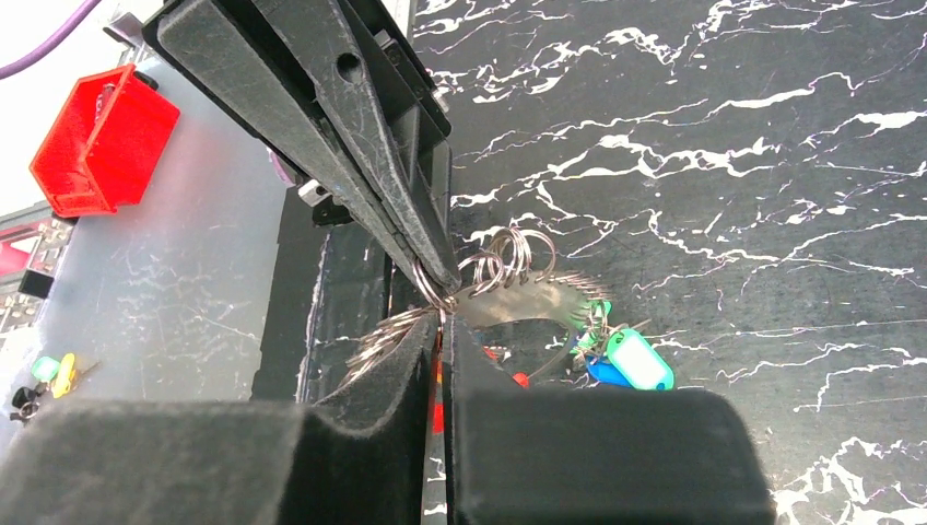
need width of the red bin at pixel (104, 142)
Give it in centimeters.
14.8
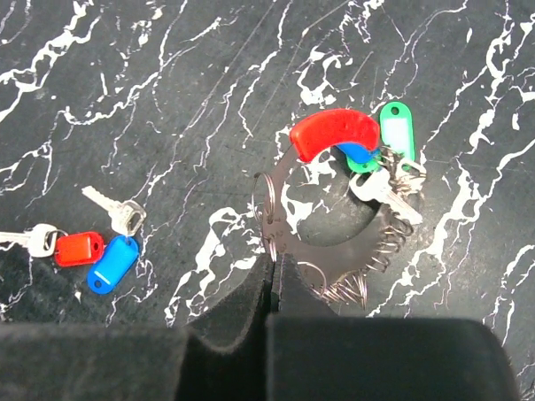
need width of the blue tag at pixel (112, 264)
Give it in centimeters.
2.1
